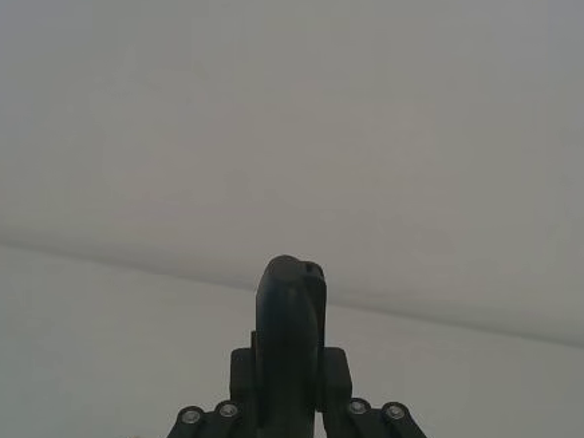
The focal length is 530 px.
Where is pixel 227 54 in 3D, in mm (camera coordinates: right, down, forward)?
(-60, -150, 486)

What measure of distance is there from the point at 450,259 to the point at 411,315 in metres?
0.072

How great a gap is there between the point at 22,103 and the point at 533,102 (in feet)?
1.668

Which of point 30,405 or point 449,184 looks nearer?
point 30,405

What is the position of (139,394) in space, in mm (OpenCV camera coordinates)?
(-109, 125, 364)

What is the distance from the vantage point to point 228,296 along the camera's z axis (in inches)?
20.25

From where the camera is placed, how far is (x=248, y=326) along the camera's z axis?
1.535ft

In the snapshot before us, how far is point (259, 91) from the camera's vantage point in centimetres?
48.9

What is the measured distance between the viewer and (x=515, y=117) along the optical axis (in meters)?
0.434

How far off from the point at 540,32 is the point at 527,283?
210 mm

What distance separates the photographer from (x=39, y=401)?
1.160ft

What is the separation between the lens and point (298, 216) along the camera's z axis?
1.715 ft

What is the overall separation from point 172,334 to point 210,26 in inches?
10.90

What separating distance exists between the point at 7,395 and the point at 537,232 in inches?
17.41

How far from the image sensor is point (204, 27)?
1.587ft

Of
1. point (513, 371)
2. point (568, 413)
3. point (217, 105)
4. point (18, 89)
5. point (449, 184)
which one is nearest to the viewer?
point (568, 413)

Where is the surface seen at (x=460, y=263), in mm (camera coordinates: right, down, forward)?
(154, 41, 490)

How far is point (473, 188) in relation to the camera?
463 millimetres

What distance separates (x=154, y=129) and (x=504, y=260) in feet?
1.174

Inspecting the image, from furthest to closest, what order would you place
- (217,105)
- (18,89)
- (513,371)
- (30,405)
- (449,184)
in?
(18,89) → (217,105) → (449,184) → (513,371) → (30,405)

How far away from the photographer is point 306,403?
0.153m

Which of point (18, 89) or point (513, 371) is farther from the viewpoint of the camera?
point (18, 89)

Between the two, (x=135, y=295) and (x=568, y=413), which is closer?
(x=568, y=413)
